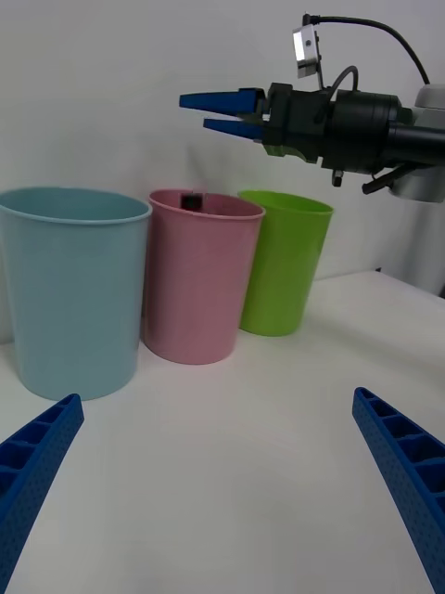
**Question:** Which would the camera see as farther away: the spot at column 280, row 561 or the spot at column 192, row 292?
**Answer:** The spot at column 192, row 292 sits farther back.

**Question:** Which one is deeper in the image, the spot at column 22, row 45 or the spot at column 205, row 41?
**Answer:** The spot at column 205, row 41 is farther.

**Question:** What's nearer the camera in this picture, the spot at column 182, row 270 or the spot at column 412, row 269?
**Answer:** The spot at column 182, row 270 is the nearer one.

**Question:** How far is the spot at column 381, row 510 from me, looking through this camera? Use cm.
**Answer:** That's 33.5 cm.

